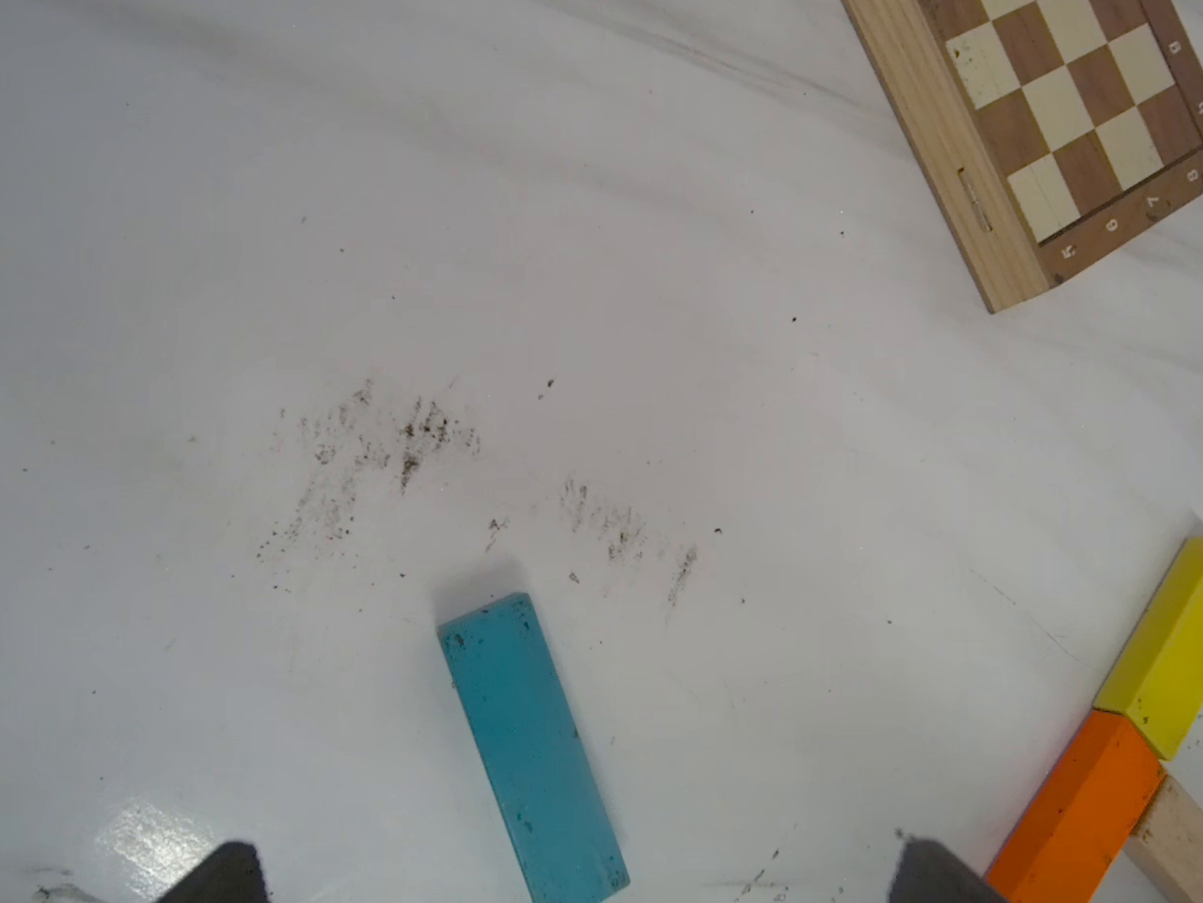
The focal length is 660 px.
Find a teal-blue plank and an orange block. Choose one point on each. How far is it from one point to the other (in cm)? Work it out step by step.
Teal-blue plank: pixel (495, 648), depth ~ 19.7 cm
Orange block: pixel (1085, 812), depth ~ 24.6 cm
Difference across the image ~ 22.3 cm
Depth difference = 24.6 - 19.7 = 4.9 cm
Distance = sqrt(difference across the image**2 + depth difference**2) = sqrt(22.3**2 + 4.9**2) = 22.8 cm
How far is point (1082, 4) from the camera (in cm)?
25.8
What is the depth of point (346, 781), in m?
0.198
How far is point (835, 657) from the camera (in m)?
0.242
